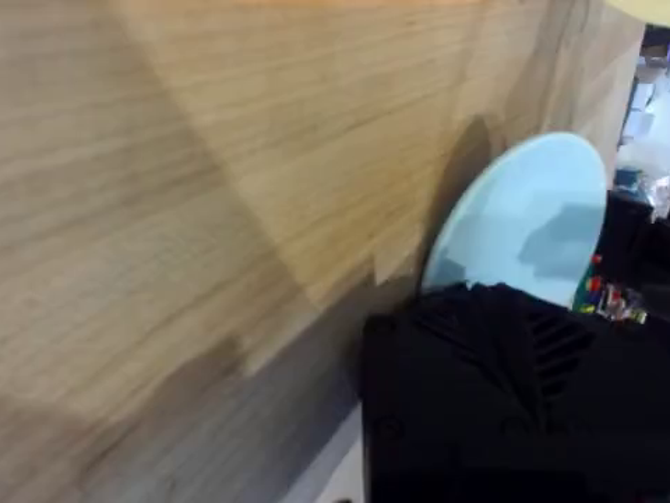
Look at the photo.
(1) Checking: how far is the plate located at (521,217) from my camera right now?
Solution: 195 mm
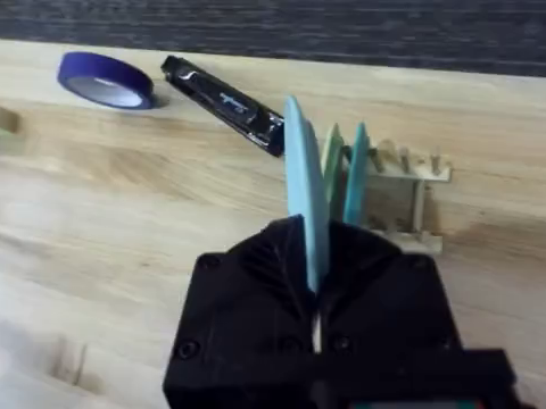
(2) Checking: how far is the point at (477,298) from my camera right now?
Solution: 355 mm
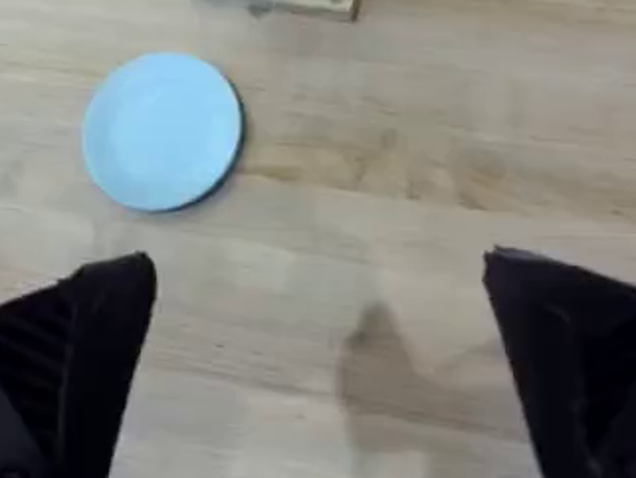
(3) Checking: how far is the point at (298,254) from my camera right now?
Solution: 477 mm
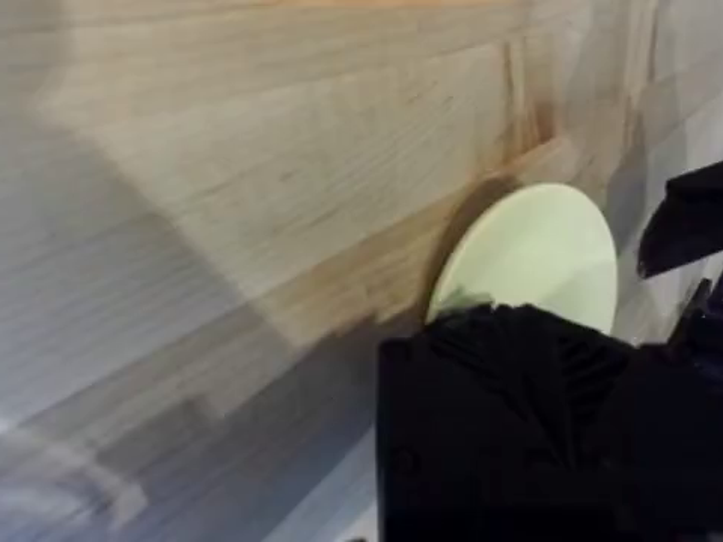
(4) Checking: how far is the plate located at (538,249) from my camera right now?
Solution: 220 mm
